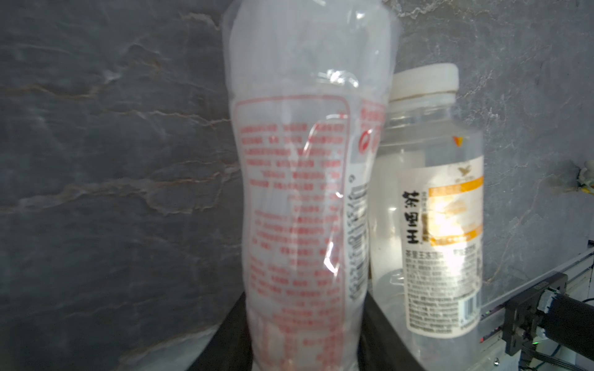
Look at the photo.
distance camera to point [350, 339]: 2.6 in.
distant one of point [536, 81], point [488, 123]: Point [536, 81].
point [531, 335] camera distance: 11.2 in.
